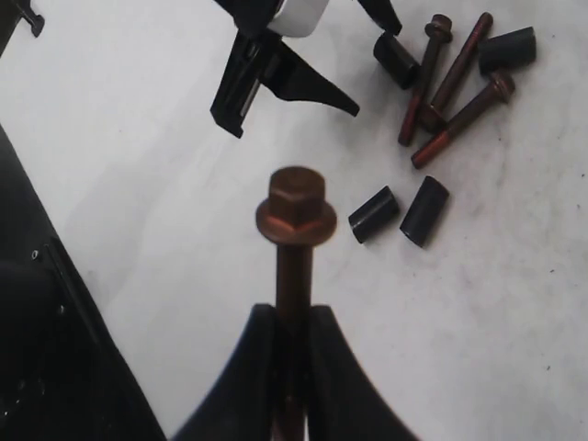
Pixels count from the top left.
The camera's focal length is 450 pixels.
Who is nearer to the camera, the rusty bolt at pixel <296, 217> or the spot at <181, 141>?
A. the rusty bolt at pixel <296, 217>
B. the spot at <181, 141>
A
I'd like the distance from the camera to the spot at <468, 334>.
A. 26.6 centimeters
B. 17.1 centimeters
A
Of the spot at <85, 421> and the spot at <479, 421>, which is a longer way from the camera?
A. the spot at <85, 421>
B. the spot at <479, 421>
A
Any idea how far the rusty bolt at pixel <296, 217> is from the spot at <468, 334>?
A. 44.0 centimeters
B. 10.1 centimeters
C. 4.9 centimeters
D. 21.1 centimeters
D
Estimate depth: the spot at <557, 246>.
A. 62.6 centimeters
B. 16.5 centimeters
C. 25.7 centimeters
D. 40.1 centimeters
C
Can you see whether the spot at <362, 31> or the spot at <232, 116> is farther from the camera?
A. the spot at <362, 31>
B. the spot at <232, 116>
A
